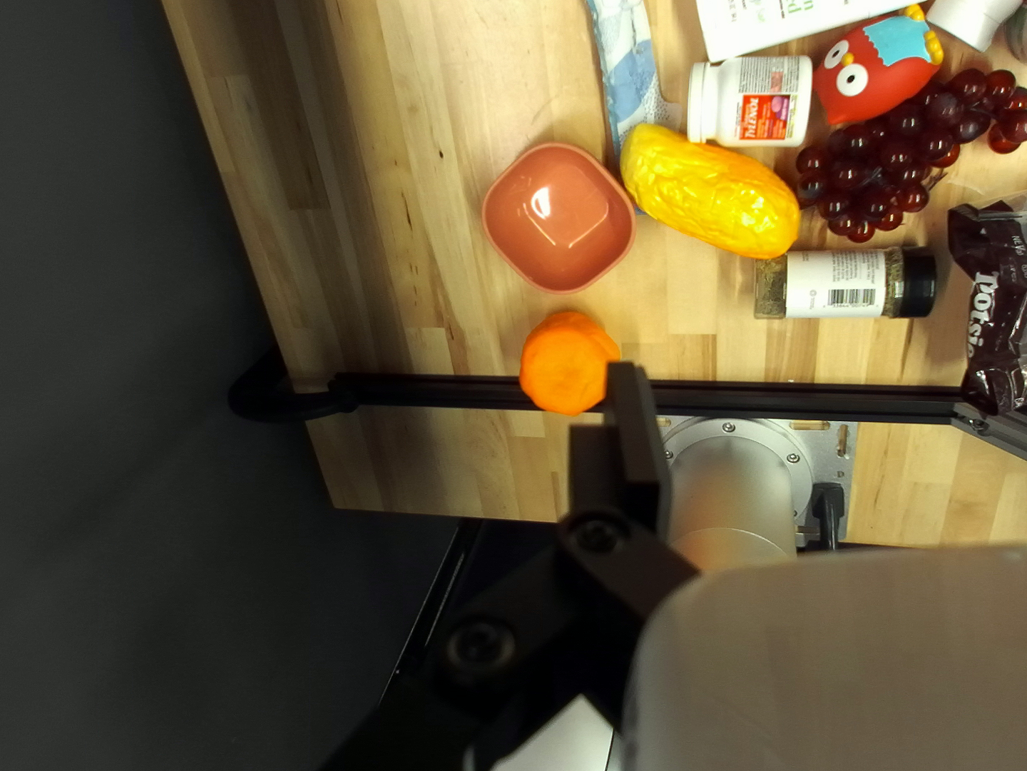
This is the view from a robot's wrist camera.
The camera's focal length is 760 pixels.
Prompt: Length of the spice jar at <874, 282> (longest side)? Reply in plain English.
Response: About 10.5 centimetres.

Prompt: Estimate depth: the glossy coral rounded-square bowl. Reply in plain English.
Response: Depth: 51.4 centimetres.

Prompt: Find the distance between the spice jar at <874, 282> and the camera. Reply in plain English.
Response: About 46.1 centimetres from the camera.

